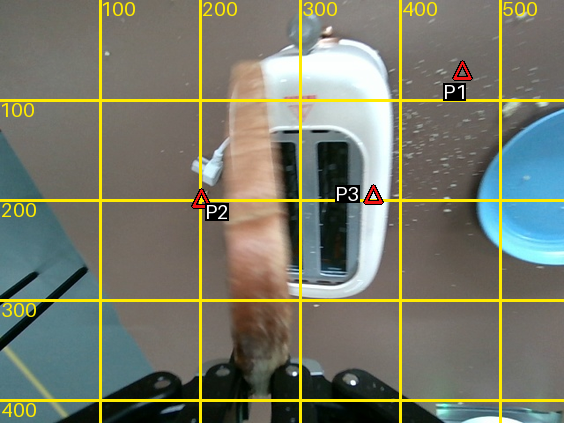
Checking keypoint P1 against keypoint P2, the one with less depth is keypoint P1.
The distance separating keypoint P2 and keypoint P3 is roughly two hundred ninety-six millimetres.
